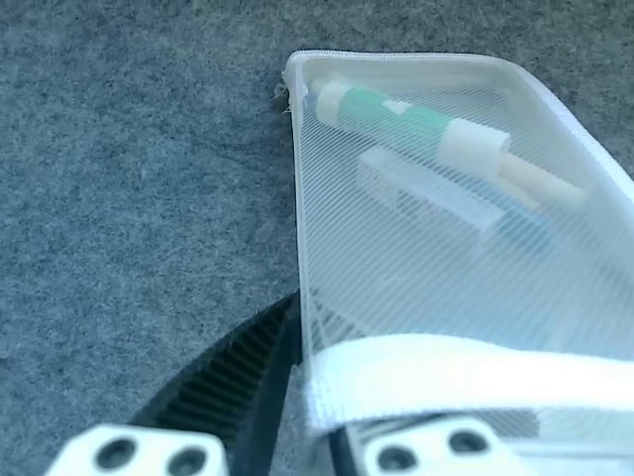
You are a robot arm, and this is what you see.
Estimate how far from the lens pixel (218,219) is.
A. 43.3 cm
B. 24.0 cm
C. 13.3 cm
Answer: B. 24.0 cm
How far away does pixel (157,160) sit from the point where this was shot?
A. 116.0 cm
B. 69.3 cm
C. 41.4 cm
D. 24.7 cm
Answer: D. 24.7 cm
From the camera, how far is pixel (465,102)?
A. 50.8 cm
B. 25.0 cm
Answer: B. 25.0 cm
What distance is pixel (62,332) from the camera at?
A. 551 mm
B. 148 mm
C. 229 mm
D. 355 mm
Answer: C. 229 mm
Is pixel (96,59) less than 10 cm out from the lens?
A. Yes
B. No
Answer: B. No
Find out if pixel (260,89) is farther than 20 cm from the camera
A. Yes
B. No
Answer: A. Yes
